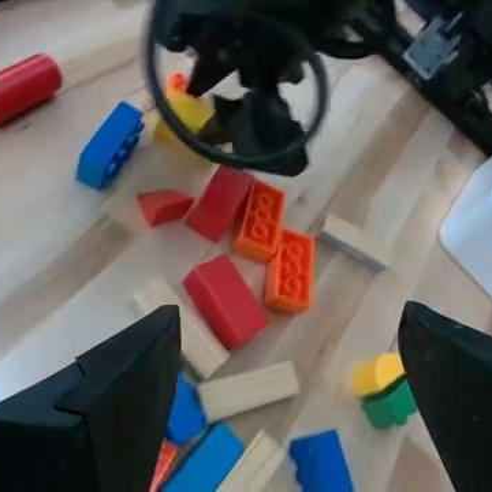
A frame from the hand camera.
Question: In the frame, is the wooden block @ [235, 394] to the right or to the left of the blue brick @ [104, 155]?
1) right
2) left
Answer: 1

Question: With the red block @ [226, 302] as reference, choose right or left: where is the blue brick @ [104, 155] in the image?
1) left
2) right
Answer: 1

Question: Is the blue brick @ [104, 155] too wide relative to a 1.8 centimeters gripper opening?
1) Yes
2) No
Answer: 1

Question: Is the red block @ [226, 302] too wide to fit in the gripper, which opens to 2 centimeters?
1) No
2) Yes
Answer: 2

